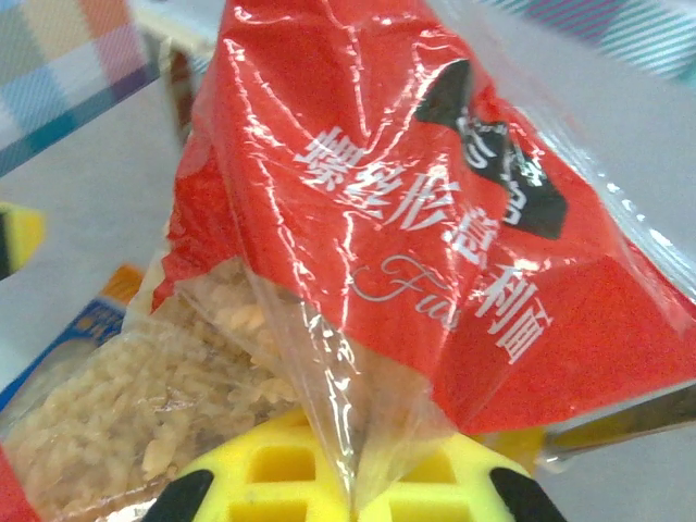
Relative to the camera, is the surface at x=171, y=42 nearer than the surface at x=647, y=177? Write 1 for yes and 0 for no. 0
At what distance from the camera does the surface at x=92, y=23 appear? About 0.70 m
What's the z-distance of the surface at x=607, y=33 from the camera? About 0.45 m
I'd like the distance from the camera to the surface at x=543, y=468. About 0.49 m
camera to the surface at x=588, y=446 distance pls About 0.39 m
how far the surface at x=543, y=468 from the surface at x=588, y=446 About 0.13 m
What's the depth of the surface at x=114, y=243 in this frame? About 0.59 m
